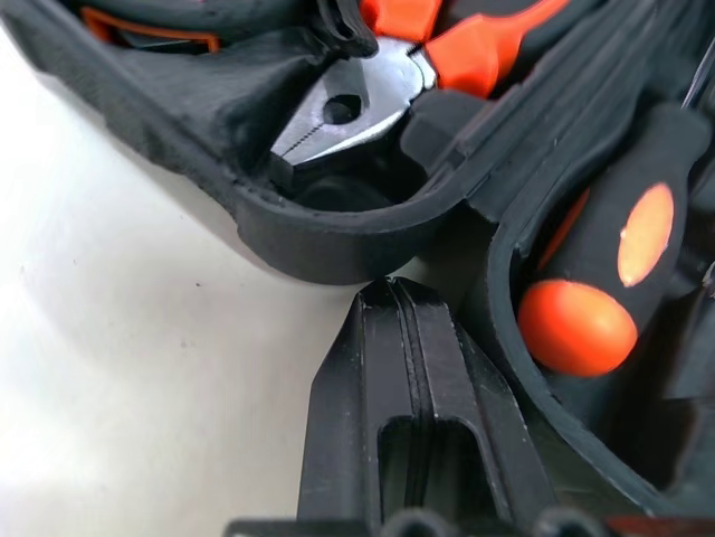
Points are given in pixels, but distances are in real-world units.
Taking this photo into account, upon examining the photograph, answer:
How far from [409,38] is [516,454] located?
0.091m

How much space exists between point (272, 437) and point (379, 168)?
6.0 centimetres

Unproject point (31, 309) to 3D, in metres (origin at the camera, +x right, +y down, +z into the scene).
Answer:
(-0.065, 0.008, 0.088)

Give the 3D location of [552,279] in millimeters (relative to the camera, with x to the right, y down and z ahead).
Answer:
(35, 2, 78)

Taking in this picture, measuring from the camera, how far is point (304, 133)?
0.271 feet

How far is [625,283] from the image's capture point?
79 mm

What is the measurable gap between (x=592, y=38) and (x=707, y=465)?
91 millimetres

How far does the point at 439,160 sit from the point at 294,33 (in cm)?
4.6

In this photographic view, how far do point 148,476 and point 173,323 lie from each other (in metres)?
0.029

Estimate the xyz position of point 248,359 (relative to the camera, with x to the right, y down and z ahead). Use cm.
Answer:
(-2.2, 1.9, 9.2)

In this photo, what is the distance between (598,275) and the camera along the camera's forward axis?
0.260 ft

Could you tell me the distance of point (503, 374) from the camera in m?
0.071

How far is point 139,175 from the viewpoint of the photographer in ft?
0.335

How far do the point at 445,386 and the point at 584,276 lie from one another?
0.037 m

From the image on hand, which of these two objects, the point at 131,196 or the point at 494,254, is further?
the point at 131,196

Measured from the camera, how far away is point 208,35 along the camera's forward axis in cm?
9.2

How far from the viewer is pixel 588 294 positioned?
7.7 cm

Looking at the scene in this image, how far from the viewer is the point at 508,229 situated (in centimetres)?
7.8

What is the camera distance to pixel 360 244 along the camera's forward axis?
0.239 ft

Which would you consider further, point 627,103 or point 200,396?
point 627,103
